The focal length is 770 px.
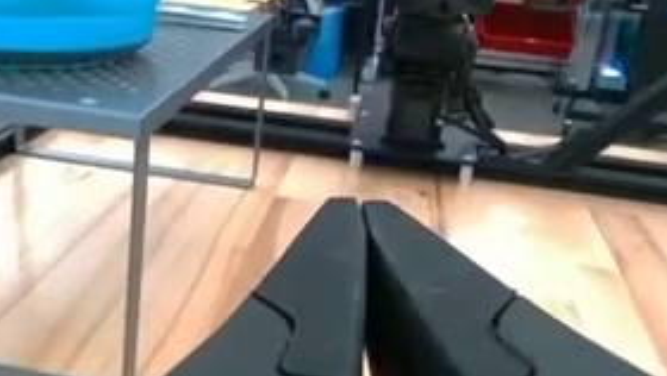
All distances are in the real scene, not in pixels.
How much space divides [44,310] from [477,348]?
1.441 feet

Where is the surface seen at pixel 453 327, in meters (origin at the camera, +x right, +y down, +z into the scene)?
(0.011, 0.012, 0.071)

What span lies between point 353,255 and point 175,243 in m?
0.490

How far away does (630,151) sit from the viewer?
0.836 m

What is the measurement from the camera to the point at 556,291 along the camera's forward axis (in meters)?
0.561

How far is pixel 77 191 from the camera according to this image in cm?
62.8

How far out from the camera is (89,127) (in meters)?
0.337

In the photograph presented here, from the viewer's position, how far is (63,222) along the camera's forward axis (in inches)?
22.56

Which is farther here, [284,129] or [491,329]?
[284,129]

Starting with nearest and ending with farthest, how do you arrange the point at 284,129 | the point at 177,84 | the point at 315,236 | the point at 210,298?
the point at 315,236 < the point at 177,84 < the point at 210,298 < the point at 284,129

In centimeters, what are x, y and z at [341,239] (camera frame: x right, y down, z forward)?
(0.1, 0.6, 9.2)

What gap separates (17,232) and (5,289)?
82mm

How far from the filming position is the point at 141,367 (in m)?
0.422

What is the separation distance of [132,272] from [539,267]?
0.340m

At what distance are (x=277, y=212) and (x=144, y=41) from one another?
0.786ft

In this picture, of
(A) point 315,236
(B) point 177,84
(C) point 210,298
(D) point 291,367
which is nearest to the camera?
(D) point 291,367

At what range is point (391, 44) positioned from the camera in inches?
28.54

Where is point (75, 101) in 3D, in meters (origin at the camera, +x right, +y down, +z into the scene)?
(-0.117, -0.039, 0.342)

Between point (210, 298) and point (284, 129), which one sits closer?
point (210, 298)

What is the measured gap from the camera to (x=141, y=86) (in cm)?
38.1

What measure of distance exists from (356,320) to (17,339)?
40.5cm

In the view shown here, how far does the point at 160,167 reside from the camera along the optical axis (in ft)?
2.254

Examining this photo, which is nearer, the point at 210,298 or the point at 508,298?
the point at 508,298
